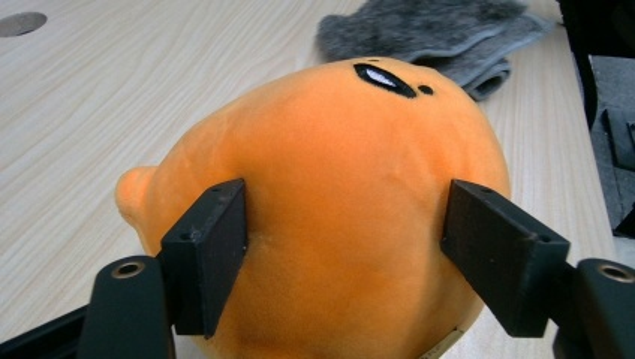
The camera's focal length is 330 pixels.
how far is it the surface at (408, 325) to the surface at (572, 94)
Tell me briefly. My estimate is 10.8 in.
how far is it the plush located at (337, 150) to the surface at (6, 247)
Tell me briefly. My estimate is 8.1 in.
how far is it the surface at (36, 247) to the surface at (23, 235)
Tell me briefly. My estimate is 0.5 in.
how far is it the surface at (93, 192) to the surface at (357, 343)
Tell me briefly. My estimate is 7.6 in.
